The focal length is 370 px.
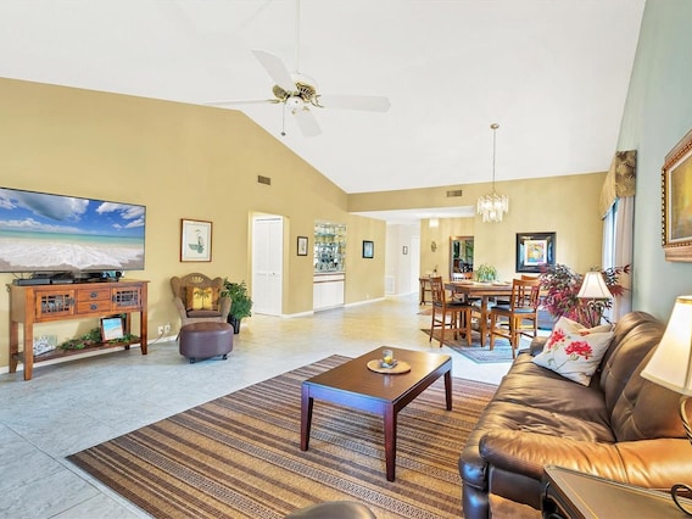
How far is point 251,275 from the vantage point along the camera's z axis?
7.77 metres

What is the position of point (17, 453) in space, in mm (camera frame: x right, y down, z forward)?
(-2063, 1223, 2391)

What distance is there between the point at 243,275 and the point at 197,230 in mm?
1140

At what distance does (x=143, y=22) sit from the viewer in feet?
11.0

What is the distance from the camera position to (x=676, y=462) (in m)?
1.19

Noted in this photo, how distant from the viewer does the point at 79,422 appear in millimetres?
2843

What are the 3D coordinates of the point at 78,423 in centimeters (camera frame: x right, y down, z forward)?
(-199, 122, 282)

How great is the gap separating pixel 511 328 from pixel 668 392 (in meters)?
3.76

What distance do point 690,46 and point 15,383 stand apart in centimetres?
587

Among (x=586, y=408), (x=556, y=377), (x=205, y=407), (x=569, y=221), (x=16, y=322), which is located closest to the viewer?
(x=586, y=408)

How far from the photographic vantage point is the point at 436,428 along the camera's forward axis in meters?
2.77

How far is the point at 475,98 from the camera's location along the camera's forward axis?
15.8 feet

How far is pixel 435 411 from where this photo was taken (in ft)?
10.0

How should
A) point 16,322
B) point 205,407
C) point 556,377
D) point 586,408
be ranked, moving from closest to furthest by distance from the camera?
point 586,408 → point 556,377 → point 205,407 → point 16,322

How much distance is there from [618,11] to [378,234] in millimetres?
7411

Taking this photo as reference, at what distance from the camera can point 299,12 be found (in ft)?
10.8

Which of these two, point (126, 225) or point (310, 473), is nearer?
point (310, 473)

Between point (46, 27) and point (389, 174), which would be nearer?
point (46, 27)

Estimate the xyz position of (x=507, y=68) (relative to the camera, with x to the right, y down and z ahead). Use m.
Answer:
(1.81, -2.14, 4.17)

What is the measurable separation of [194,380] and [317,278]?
4811mm

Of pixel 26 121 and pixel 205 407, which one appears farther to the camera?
pixel 26 121

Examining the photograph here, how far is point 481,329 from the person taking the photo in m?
5.25

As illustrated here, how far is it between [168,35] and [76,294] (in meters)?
2.82
